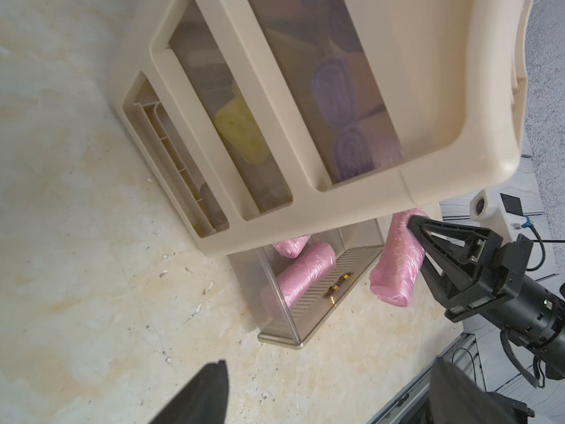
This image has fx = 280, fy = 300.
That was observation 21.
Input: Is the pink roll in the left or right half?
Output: Right.
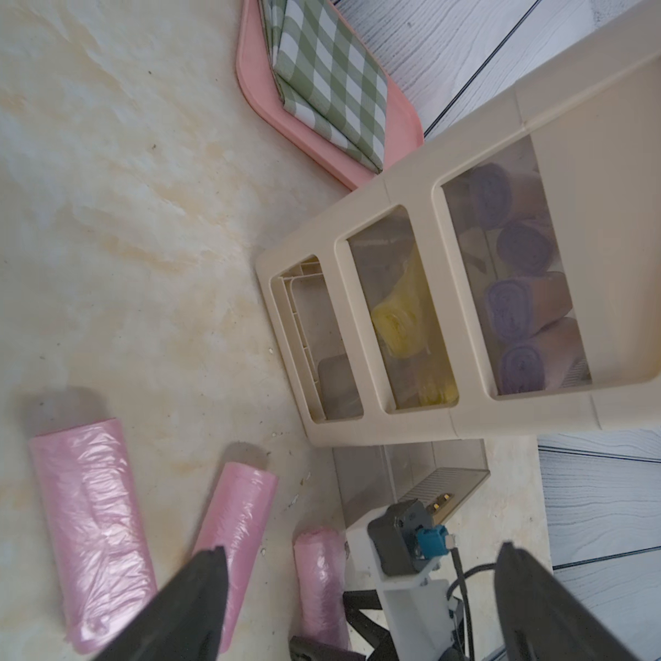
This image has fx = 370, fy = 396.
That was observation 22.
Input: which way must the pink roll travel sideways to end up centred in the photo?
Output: Right.
